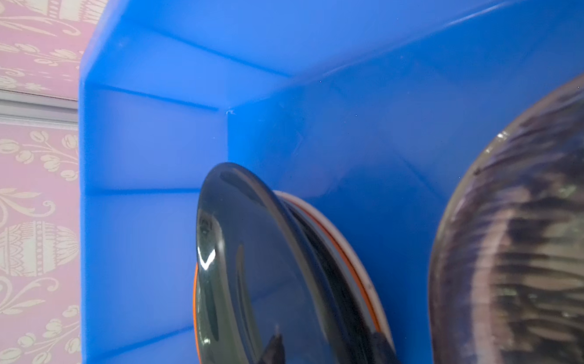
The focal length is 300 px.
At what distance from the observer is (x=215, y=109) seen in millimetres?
243

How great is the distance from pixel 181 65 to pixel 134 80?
0.045 metres

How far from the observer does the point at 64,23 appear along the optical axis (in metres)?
0.311

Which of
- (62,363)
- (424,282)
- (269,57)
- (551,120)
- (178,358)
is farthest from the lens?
(62,363)

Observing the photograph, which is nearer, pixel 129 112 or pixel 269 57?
pixel 269 57

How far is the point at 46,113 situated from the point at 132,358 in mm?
478

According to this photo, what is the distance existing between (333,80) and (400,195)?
0.226 ft

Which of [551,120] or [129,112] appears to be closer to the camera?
[551,120]

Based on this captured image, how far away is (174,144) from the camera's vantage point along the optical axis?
8.99 inches

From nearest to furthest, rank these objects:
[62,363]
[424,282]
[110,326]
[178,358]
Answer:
[424,282], [110,326], [178,358], [62,363]

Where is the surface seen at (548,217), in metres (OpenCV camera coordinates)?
(0.067, 0.009, 0.071)

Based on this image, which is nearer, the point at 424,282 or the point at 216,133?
the point at 424,282

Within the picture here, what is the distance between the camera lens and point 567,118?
0.200 feet

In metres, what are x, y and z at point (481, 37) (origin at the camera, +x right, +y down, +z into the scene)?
(0.069, -0.049, 0.101)

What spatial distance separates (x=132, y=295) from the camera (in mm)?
210

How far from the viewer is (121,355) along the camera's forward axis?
0.203m

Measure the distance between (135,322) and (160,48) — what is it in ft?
0.540

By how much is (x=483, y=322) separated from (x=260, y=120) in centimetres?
17.2

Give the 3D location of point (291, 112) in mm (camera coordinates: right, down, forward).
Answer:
(1, -40, 187)

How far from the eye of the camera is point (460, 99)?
0.107 metres

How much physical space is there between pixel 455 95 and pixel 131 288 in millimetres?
220

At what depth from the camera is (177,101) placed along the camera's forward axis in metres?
0.226

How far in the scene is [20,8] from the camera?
292 mm
